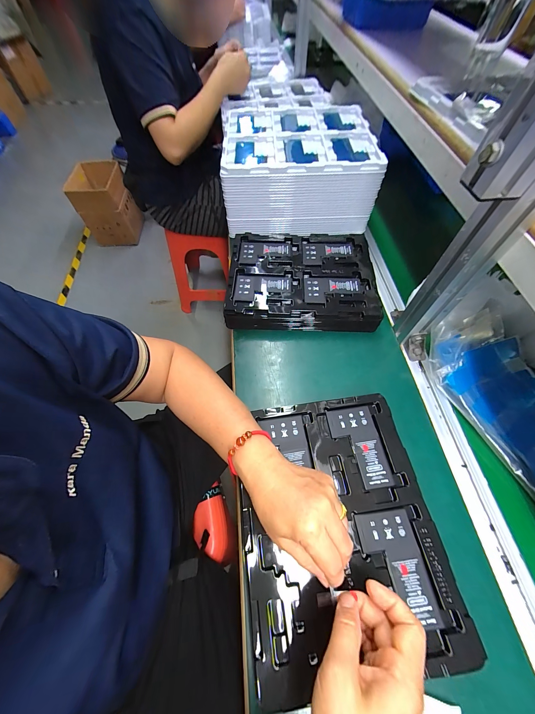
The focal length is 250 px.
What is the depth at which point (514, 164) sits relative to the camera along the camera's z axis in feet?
0.700

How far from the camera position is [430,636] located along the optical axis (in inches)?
9.99

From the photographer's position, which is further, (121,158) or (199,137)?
(121,158)

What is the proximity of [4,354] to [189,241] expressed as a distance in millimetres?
1000

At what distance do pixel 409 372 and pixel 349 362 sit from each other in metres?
0.106

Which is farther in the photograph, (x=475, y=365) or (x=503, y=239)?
(x=475, y=365)

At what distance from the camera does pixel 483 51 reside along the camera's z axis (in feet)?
1.656

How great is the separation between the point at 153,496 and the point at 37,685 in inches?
6.90

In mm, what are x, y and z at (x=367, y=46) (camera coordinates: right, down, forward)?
(212, -658, 538)

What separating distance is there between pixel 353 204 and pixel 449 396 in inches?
16.84

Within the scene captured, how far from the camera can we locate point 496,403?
1.258ft

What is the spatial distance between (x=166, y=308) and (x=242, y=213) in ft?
3.314

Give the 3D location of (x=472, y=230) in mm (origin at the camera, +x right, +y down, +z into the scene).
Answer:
(236, -146, 292)

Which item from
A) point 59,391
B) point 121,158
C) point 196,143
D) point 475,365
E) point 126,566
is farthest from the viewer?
point 121,158

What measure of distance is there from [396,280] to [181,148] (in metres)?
0.863

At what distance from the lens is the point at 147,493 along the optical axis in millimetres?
331

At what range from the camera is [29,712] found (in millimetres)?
163

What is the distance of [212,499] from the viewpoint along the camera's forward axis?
578mm

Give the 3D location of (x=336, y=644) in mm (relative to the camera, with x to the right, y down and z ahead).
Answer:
(53, 220, 194)

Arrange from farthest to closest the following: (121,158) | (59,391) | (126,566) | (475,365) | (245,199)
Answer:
(121,158), (245,199), (475,365), (126,566), (59,391)

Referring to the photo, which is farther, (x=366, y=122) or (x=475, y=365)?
(x=366, y=122)

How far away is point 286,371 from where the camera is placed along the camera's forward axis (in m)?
0.436

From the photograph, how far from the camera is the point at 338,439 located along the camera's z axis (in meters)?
0.345
